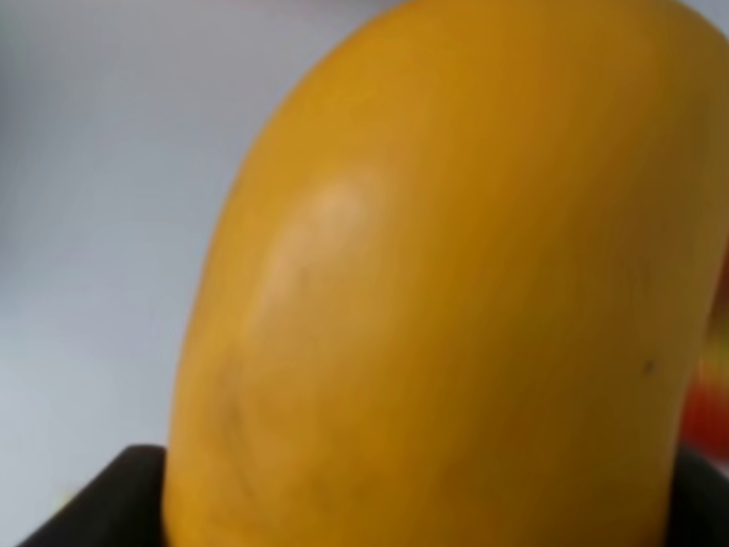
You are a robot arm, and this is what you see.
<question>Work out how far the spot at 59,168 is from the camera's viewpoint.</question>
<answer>~330 millimetres.</answer>
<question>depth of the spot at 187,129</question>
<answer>~329 millimetres.</answer>
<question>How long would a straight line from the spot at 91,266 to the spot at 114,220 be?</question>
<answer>~19 millimetres.</answer>
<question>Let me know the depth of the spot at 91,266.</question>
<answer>~330 millimetres.</answer>
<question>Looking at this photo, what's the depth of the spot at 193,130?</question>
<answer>~329 millimetres.</answer>
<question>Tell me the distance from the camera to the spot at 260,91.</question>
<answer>~327 millimetres.</answer>
